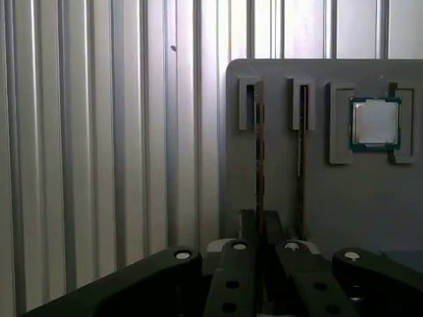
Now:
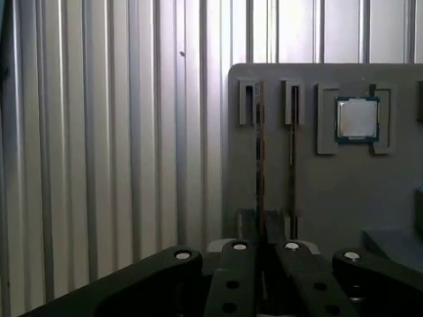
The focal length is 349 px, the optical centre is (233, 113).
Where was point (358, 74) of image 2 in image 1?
[375, 71]
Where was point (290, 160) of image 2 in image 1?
[297, 171]
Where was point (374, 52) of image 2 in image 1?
[393, 46]
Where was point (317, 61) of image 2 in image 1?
[328, 56]
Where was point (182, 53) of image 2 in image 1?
[174, 47]
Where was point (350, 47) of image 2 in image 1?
[366, 39]
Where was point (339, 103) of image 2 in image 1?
[355, 105]
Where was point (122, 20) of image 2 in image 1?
[103, 9]
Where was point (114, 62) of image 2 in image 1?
[94, 58]
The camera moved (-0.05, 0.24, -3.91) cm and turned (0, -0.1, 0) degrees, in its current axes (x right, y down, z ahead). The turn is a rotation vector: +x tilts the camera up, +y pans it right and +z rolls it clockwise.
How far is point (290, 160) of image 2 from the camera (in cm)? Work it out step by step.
Match in image 1: (297, 171)
Lens distortion: small
Without the rotation = (297, 171) rotated by (0, 0.1, 0) degrees = (298, 171)
Shift in y = 171 - 160 = 11 px
Pixels from centre = 171 - 113 = 58 px
Depth = (focal length × move down - pixels from centre × move ahead) / shift = (349 × 0.24 - 58 × (-3.91)) / 11 = (83.76 - (-226.78)) / 11 = 310.54 / 11 = 28.2 cm
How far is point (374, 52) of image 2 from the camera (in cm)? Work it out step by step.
Match in image 1: (393, 46)
Lens distortion: small
Without the rotation = (393, 46) rotated by (0, 0.1, 0) degrees = (394, 46)
Shift in x = 394 - 374 = 20 px
Pixels from centre = 394 - 233 = 161 px
Depth = (focal length × move right - pixels from centre × move ahead) / shift = (349 × (-0.05) - 161 × (-3.91)) / 20 = (-17.45 - (-629.51)) / 20 = 612.06 / 20 = 30.6 cm
